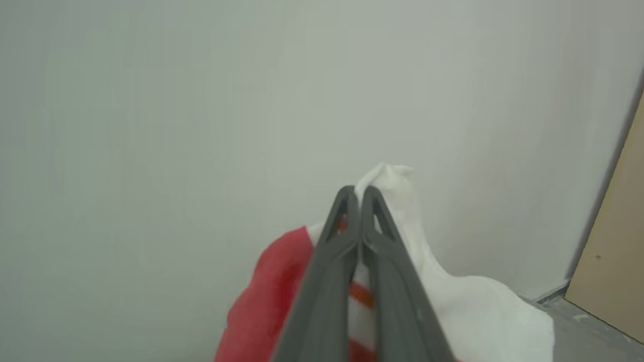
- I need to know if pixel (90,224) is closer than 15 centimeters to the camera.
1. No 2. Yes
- 1
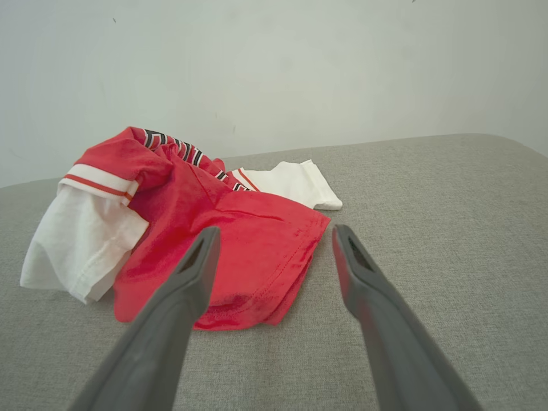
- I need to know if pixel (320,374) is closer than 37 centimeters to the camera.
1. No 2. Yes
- 2
